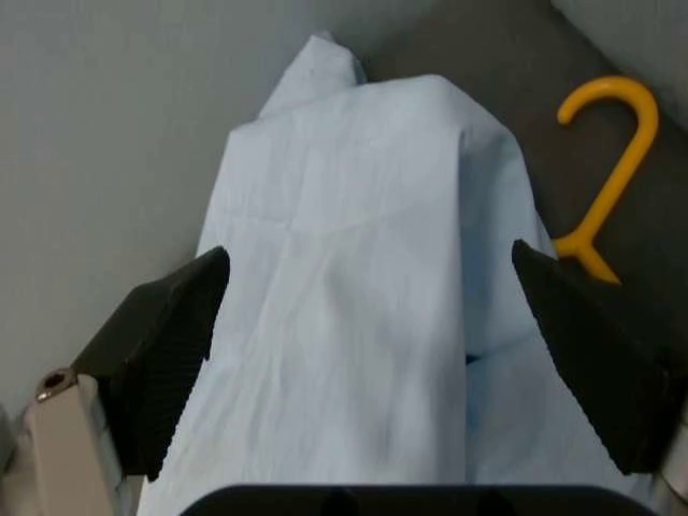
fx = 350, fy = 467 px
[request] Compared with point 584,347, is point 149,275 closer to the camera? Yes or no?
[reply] No
